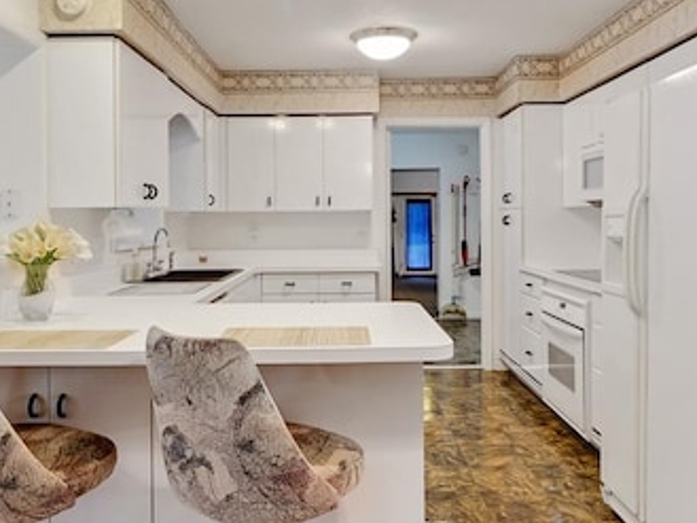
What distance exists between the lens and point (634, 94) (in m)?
2.78

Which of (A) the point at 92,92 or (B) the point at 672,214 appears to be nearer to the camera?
(B) the point at 672,214

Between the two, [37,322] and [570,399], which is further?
[570,399]

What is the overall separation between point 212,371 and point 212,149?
4064mm

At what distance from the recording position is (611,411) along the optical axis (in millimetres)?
2924

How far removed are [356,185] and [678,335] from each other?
3747 millimetres

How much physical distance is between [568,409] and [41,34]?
10.7 feet

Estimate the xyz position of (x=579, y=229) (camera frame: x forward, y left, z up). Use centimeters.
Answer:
(536, -171, 23)

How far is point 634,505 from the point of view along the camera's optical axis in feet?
8.82

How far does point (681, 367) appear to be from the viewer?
7.59ft

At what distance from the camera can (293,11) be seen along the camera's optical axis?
165 inches

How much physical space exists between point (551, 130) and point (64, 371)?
413cm

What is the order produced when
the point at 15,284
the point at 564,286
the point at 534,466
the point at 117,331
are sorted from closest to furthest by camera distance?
1. the point at 117,331
2. the point at 15,284
3. the point at 534,466
4. the point at 564,286

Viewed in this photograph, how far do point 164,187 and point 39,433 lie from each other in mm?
2007

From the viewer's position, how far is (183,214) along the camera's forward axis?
19.3 feet

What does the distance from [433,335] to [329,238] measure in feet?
13.7

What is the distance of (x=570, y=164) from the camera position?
201 inches

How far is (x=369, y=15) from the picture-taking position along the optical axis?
4.26m

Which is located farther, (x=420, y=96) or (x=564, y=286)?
(x=420, y=96)

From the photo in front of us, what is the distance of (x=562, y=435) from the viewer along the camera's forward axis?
4.11 metres

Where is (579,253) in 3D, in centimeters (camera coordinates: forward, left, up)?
(535, -171, 5)

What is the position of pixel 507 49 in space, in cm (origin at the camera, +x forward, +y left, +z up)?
(508, -109, 144)

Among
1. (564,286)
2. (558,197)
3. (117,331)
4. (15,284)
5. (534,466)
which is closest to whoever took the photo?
(117,331)
